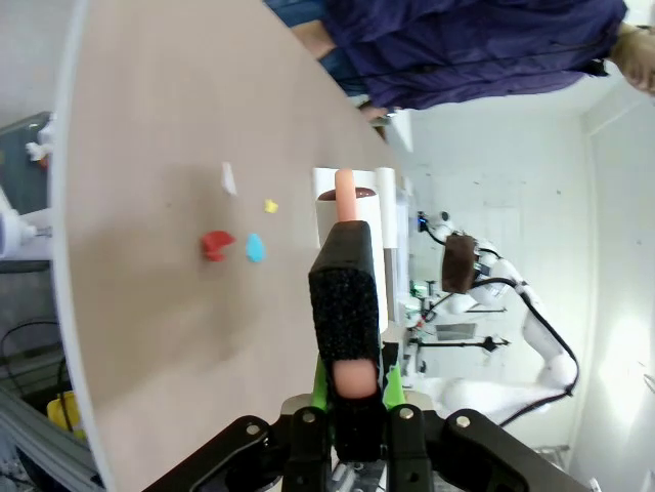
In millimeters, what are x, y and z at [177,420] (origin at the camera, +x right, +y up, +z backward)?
(-97, -110, -211)

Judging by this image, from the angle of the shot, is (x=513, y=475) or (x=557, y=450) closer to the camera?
(x=513, y=475)

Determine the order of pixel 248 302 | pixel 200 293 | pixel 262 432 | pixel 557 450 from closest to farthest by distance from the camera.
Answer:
pixel 262 432 → pixel 200 293 → pixel 248 302 → pixel 557 450

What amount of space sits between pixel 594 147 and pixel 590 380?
255.7cm

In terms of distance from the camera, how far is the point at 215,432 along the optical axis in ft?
0.813

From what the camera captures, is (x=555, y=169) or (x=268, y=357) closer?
(x=268, y=357)

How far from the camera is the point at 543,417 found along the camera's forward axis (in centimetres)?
355.0

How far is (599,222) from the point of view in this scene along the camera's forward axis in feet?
10.574

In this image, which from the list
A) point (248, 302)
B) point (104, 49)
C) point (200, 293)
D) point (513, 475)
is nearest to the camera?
point (513, 475)

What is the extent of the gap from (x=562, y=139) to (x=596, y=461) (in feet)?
11.419

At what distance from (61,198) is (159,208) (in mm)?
70

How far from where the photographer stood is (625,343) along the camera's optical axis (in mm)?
2496

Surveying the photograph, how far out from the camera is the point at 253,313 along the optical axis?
1.029 ft

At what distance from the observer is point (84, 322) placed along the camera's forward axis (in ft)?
0.505

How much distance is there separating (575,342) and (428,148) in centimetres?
282.6

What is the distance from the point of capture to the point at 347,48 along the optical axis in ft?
2.070

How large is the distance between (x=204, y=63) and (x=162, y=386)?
0.752 ft

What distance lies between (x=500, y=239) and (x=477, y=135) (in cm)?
119.6

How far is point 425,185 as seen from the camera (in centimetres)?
407.7

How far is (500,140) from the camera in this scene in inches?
147.68

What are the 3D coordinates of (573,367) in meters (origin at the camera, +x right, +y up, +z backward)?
(0.757, -0.356, -0.930)

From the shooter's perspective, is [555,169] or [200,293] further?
[555,169]

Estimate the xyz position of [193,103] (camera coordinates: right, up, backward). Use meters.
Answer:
(-0.095, 0.105, -0.238)
